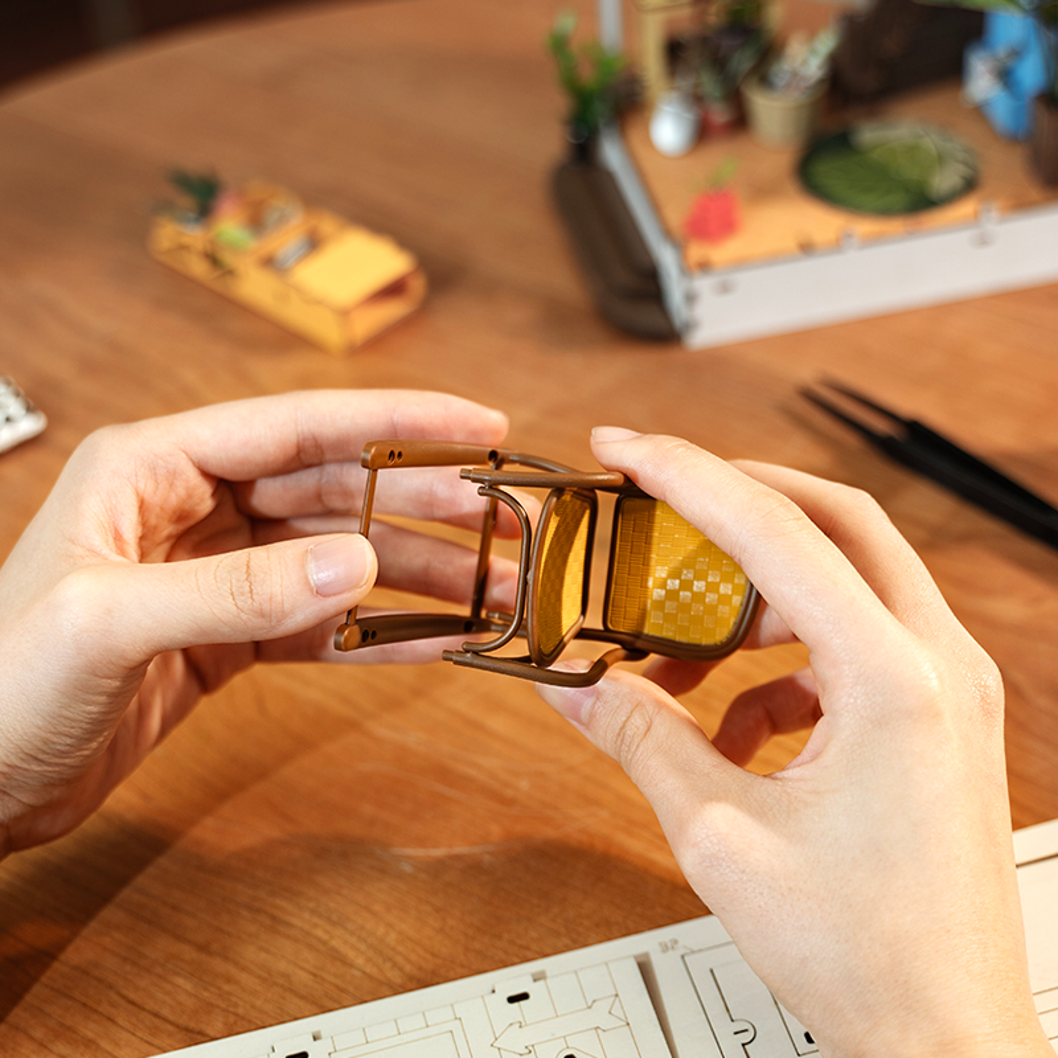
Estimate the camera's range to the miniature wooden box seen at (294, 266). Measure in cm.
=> roughly 42.6 centimeters
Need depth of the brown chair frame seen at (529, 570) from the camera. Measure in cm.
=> roughly 29.1 centimeters
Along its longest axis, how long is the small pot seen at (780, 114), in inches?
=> roughly 0.8 inches
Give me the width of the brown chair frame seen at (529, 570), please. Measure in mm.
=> roughly 43 millimeters
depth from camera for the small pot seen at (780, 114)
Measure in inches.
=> roughly 17.2 inches
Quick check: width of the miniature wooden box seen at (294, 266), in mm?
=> roughly 34 millimeters
